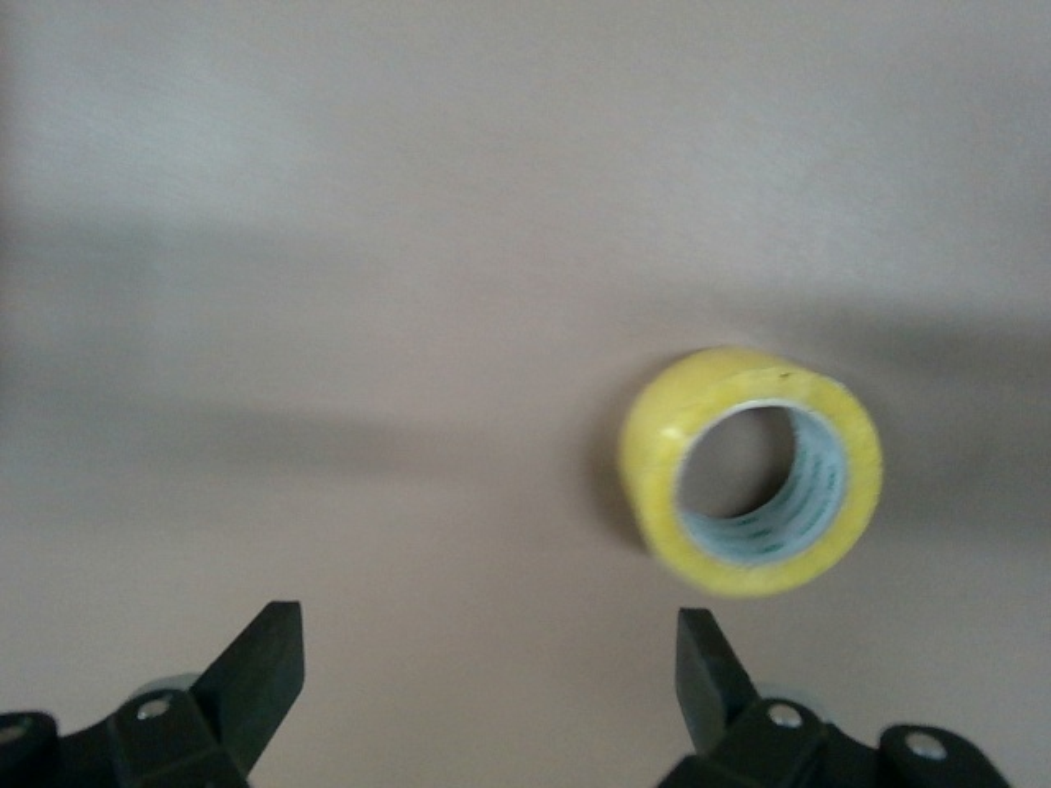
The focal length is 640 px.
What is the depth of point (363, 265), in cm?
29.6
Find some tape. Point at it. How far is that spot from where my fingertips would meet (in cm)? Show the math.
Where the fingertips would meet: pixel (490, 641), depth: about 16.4 cm
Tape: pixel (764, 550), depth: about 29.1 cm
Forward = object depth - fingertip depth = 29.1 - 16.4 = 12.7 cm
Right of the fingertips: about 11.7 cm
Down from the fingertips: about 0.6 cm
Total distance = sqrt(forward^2 + right^2 + down^2) = sqrt(12.7^2 + 11.7^2 + 0.6^2) = 17.3 cm
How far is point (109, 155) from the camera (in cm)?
28.1
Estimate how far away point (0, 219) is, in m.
0.29
